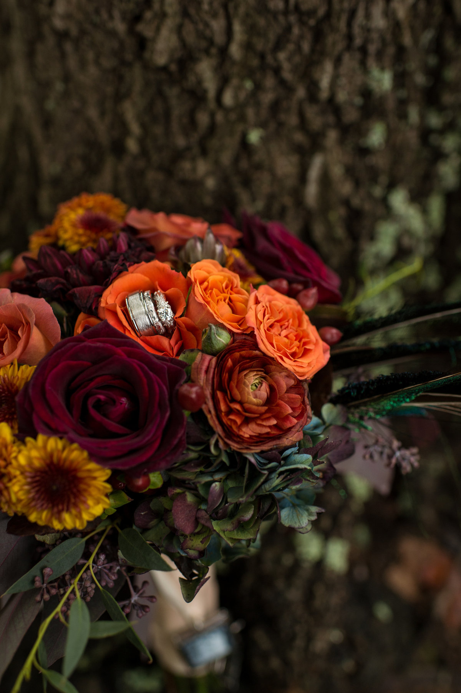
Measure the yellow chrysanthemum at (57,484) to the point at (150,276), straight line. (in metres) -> around 0.107 m
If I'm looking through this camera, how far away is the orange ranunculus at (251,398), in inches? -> around 8.6 in
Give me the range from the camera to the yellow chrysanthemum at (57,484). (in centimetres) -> around 20.1 cm
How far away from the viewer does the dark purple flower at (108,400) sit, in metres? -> around 0.208 m
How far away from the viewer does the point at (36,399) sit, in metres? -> around 0.197 m
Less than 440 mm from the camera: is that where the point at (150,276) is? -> yes
